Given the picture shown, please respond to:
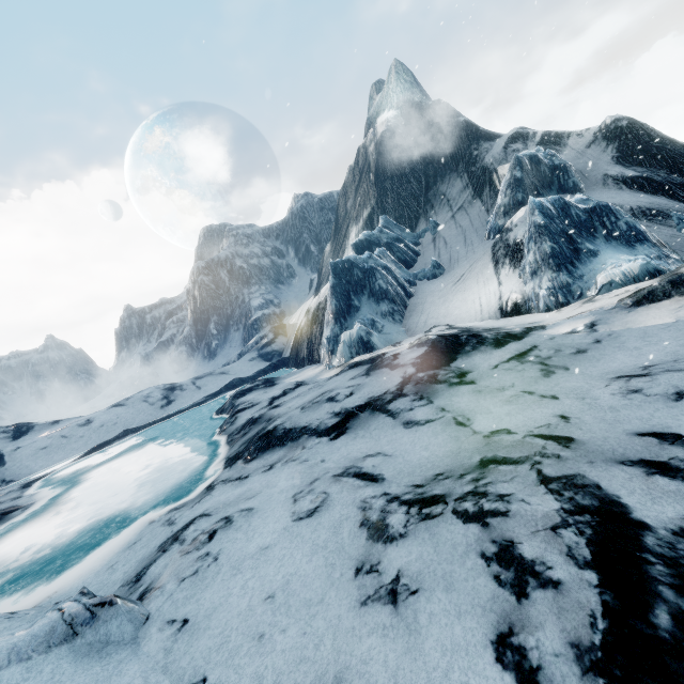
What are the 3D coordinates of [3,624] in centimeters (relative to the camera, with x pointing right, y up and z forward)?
(-570, -477, 577)

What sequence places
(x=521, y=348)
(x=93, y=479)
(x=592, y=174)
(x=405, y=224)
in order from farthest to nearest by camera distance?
(x=405, y=224) > (x=592, y=174) > (x=93, y=479) > (x=521, y=348)

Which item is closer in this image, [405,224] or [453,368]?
[453,368]

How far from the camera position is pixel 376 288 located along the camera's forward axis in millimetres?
26062

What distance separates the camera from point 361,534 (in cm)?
525

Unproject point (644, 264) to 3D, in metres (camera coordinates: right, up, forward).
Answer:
(12.51, 3.20, 14.12)

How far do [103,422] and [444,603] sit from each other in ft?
124

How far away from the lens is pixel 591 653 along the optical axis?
2658 millimetres

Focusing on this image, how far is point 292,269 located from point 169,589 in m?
67.6

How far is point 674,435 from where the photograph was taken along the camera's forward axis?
5.25 m

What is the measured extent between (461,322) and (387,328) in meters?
4.92

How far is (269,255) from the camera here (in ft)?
239

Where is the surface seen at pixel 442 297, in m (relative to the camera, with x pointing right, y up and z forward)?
(7.13, 3.13, 24.16)

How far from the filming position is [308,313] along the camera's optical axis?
33.6 metres

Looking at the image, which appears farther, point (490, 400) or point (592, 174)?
point (592, 174)

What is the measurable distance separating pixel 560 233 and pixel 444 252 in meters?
12.6

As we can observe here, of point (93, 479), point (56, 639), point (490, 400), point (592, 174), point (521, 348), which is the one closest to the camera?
point (56, 639)

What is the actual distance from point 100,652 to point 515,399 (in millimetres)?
8733

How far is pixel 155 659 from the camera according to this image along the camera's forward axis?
4.33 metres

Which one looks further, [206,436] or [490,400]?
[206,436]

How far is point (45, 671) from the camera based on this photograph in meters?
4.42

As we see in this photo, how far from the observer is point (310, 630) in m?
4.01

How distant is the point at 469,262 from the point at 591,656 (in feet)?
84.3
